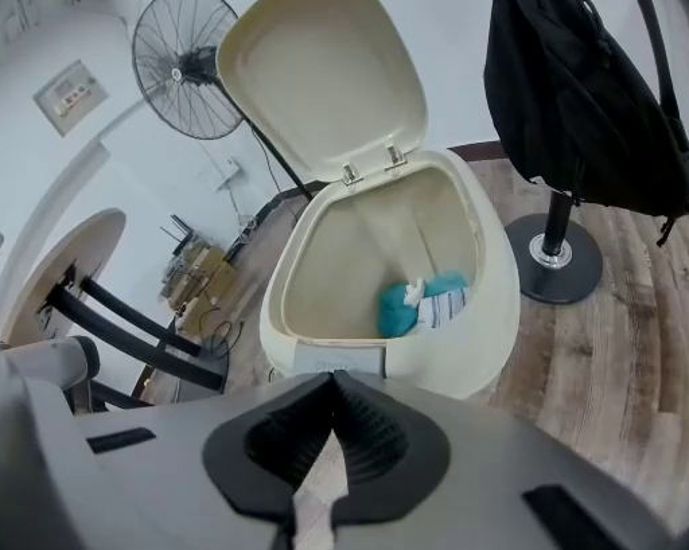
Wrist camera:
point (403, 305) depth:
42.3 centimetres.
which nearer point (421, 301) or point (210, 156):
Point (421, 301).
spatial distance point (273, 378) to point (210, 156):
179.7 centimetres.
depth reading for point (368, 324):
39.4 centimetres.
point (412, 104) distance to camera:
18.4 centimetres.
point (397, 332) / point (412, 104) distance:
38.9 centimetres.
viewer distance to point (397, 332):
41.5 centimetres.
